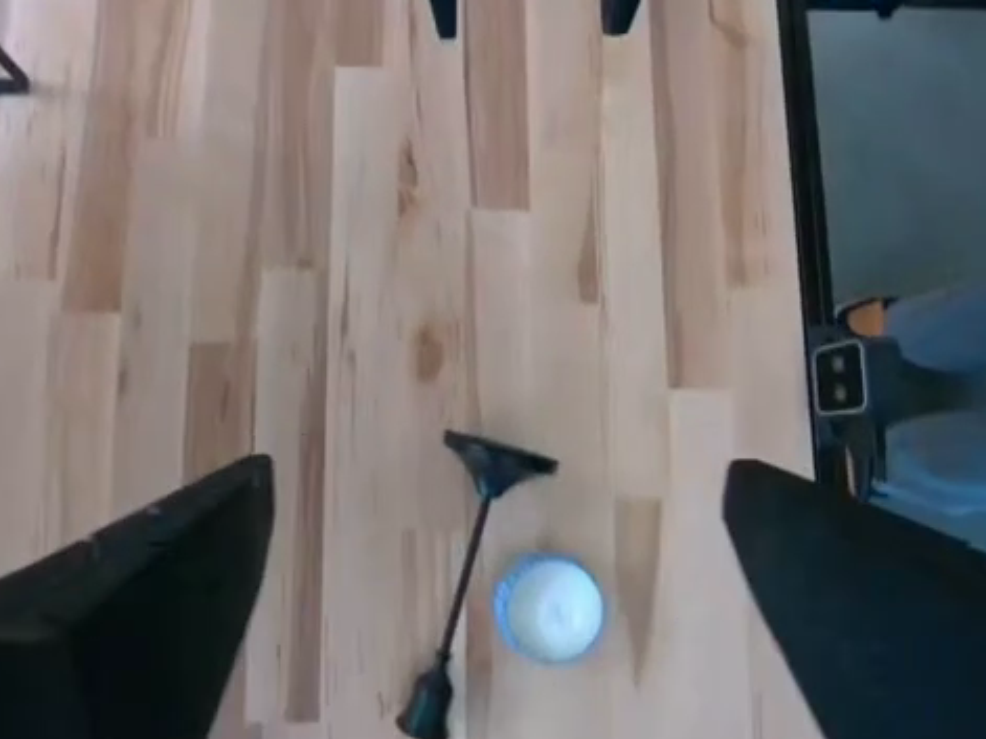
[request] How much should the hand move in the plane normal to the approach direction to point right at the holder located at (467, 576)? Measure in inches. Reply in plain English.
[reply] The in-plane displacement from the gripper axis to the holder located at (467, 576) amounts to 0.2 inches right and 8.1 inches down.
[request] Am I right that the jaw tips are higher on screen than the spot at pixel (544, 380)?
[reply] No.
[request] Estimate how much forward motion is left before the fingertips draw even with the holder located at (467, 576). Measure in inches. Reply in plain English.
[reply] Depth-wise, along the approach, the holder located at (467, 576) lies in front of the fingers by 10.4 inches.
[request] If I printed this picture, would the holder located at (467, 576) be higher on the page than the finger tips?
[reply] No.
